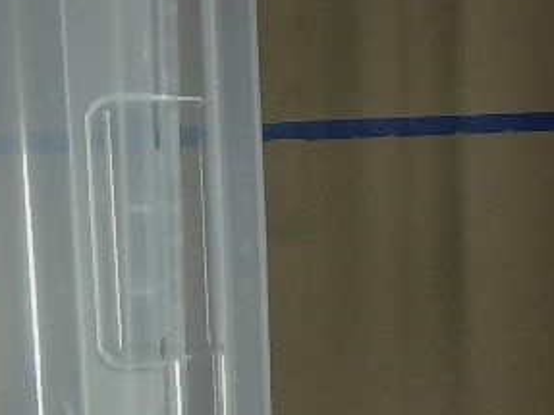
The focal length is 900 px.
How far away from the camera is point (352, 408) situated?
0.482m

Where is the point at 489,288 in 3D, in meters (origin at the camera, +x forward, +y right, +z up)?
(0.479, 0.111, -0.042)

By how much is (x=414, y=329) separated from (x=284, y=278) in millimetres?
74

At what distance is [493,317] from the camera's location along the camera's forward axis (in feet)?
1.580

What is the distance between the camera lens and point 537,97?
467 millimetres

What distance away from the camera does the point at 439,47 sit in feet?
1.507

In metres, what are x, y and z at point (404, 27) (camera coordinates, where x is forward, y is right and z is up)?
(0.456, 0.064, 0.091)

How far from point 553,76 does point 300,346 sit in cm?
19.1

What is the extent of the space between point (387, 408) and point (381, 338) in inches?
1.51

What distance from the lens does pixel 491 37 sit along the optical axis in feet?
1.512

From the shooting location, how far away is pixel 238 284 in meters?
0.286

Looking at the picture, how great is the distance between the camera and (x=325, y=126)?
0.460m

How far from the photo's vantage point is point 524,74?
0.465 metres

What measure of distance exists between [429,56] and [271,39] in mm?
81

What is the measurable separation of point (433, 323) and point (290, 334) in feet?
0.248

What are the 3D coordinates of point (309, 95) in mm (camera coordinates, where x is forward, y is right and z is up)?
(457, 17, 57)

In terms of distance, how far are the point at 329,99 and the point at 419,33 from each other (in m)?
0.056

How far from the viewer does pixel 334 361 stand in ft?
1.567
